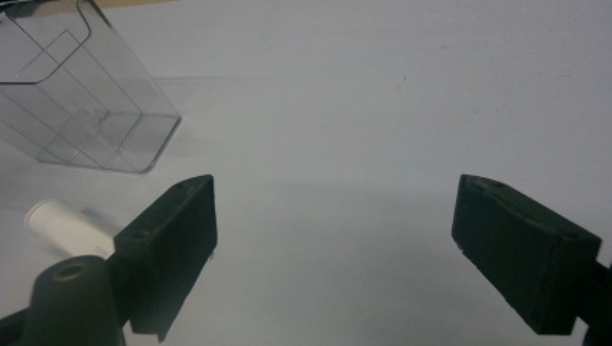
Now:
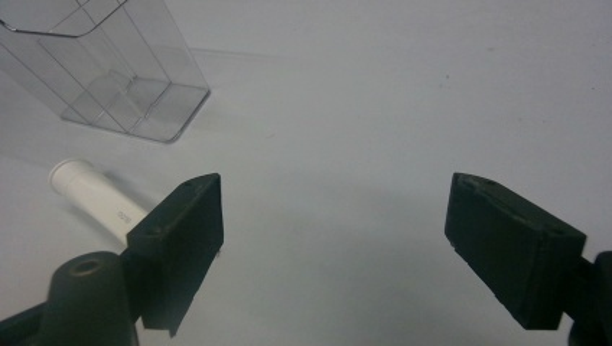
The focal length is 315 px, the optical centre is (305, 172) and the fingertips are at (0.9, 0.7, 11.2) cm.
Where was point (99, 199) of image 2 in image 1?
[75, 236]
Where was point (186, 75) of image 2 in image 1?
[157, 105]
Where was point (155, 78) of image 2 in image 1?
[126, 111]
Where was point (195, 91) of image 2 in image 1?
[166, 119]
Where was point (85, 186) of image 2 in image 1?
[62, 225]
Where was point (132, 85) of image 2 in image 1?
[103, 121]
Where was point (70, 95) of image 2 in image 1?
[42, 139]
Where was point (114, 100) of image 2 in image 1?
[86, 138]
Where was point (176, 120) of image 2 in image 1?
[149, 150]
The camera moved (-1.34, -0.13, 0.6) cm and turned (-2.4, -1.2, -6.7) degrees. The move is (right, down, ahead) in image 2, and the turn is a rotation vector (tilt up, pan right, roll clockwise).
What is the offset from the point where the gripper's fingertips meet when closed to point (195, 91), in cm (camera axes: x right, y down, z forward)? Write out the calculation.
In image 1: (166, 119)
Lens distortion: small
Without the rotation = (166, 119) rotated by (2.4, 1.2, 6.7) degrees = (180, 90)
Shift in x = 180 − 195 = -15 px
Pixels from centre = 180 − 305 = -125 px
Depth = (focal length × move right − pixels from centre × move ahead) / shift = (315 × (-1.34) − (-125) × 0.6) / (-15) = (-422.1 − (-75)) / (-15) = -347.1 / (-15) = 23.1 cm
Right of the camera = (x − centre x) × depth / focal length = (195 − 305) × 23.1 / 315 = -8.1 cm
Down from the camera = (y − centre y) × depth / focal length = (91 − 172) × 23.1 / 315 = -5.9 cm
From the fingertips = (right, down, depth) − fingertips = (-8.1, -5.9, 23.1) − (0.9, 0.7, 11.2) = (-9.0, -6.6, 11.9) cm
Between the fingers? no
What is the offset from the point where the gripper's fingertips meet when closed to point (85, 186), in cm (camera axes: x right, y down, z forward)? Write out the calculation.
In image 1: (62, 225)
Lens distortion: small, but the parallax is too slight for a reliable depth
Estimated depth ≈ 18.4 cm
Right of the camera ≈ -13.0 cm
Down from the camera ≈ 0.8 cm
From the fingertips = (right, down, depth) − fingertips = (-13.0, 0.8, 18.4) − (0.9, 0.7, 11.2) = (-13.9, 0.1, 7.2) cm
Between the fingers? no
